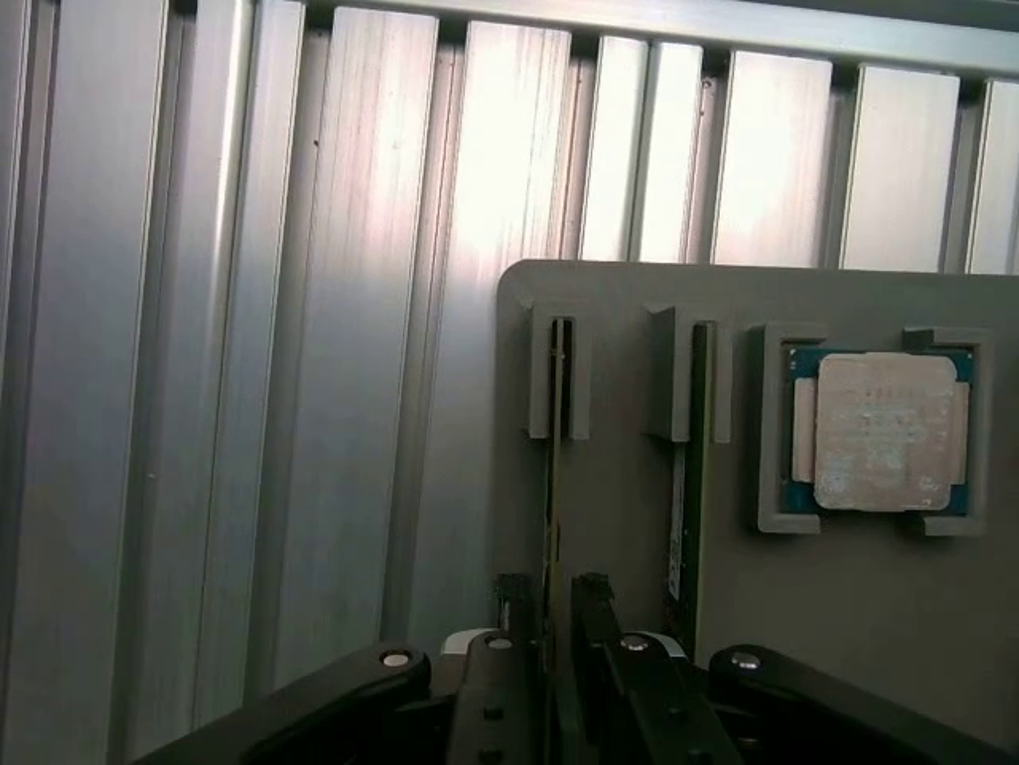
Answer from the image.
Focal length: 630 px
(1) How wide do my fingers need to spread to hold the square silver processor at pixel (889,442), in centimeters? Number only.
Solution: 4.2
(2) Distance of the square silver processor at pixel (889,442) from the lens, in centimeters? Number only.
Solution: 17.0
